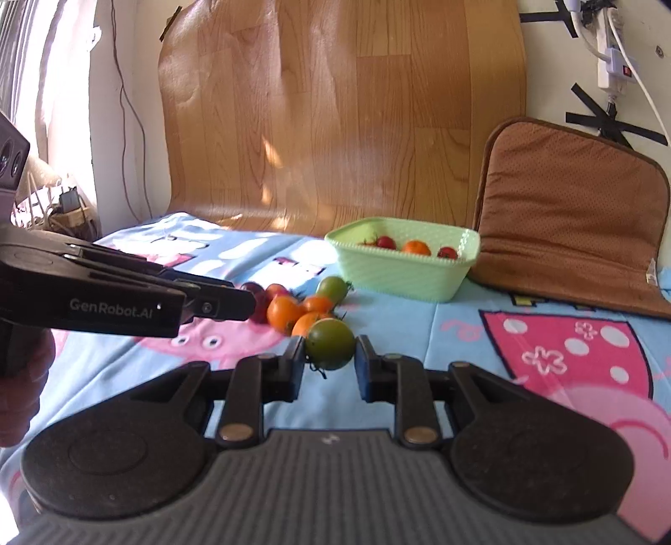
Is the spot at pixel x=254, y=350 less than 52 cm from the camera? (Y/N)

Y

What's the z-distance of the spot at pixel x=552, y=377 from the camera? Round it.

19 cm

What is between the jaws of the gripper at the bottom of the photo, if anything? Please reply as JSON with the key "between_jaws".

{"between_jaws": "green tomato"}

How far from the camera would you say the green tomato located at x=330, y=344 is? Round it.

13 cm

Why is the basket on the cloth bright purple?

The basket is actually light green, not purple.

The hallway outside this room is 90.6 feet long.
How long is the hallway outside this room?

The hallway outside this room is 90.6 feet long.

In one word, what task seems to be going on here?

Picking

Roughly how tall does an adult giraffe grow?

An adult giraffe usually grows to about 4.3 to 5.5 metres tall.

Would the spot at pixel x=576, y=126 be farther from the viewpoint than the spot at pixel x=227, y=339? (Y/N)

Y

